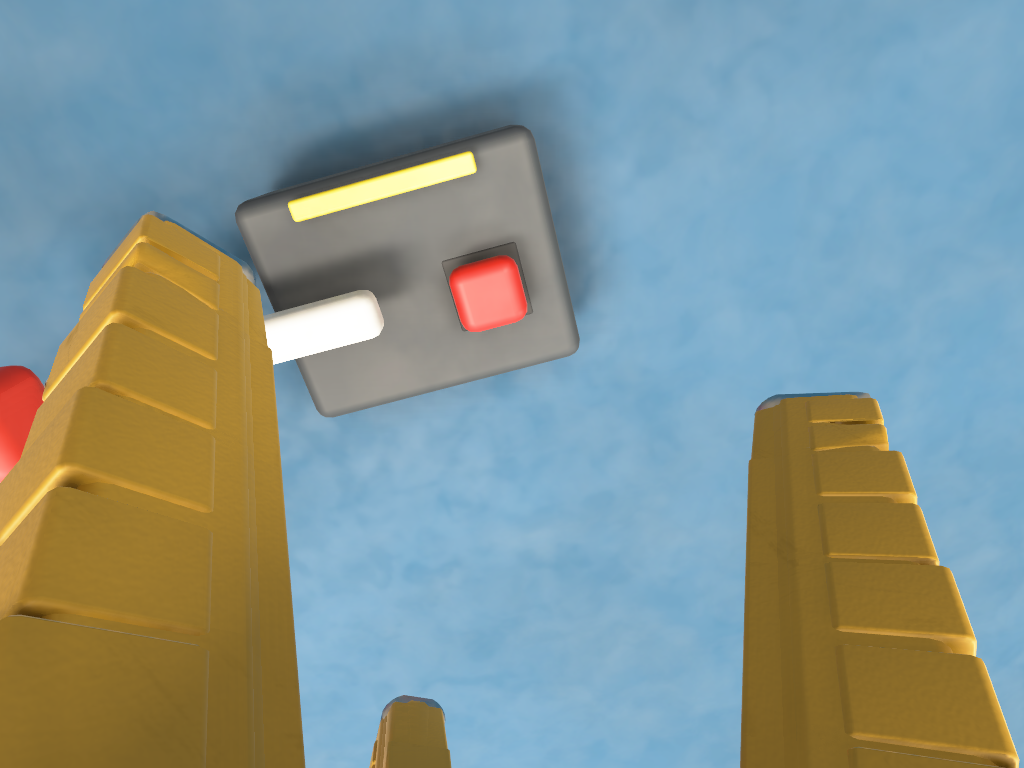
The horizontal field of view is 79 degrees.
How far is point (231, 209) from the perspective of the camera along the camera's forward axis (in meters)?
0.34

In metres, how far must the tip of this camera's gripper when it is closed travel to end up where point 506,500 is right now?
0.30

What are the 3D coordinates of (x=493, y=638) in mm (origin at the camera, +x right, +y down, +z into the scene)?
(-14, 197, 479)

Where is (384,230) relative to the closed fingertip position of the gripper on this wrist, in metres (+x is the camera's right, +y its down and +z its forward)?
(-0.054, -0.098, 0.167)

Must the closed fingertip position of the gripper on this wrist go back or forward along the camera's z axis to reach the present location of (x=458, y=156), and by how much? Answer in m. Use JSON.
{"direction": "forward", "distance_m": 0.151}

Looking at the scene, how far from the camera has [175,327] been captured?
7.8cm

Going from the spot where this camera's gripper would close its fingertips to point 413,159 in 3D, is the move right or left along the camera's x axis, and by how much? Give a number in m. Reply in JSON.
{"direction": "left", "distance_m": 0.039}

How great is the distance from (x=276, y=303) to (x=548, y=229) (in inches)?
5.56

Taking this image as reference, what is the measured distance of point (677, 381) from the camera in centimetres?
40.1

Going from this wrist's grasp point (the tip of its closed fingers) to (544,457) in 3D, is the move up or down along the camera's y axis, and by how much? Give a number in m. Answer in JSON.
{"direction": "down", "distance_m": 0.026}

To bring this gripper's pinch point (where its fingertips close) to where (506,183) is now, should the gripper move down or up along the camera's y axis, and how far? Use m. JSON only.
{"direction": "up", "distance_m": 0.119}

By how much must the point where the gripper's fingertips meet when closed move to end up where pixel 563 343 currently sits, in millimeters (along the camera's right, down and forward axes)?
(35, -45, 194)

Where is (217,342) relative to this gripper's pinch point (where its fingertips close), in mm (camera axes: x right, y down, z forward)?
(-32, -29, -50)

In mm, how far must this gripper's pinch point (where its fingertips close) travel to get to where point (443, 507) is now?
305

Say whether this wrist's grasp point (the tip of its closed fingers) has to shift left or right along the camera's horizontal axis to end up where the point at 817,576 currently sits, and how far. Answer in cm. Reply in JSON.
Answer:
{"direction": "right", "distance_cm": 4.7}

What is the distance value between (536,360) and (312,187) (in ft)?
0.46

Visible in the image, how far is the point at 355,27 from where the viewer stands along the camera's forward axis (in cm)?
31.4

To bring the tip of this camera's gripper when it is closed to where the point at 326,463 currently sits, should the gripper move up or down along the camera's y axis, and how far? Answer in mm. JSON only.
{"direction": "down", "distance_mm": 29}

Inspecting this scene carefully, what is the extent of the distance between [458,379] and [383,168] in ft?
0.37

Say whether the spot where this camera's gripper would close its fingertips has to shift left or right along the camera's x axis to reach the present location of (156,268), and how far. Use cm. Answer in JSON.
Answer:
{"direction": "left", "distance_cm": 4.2}
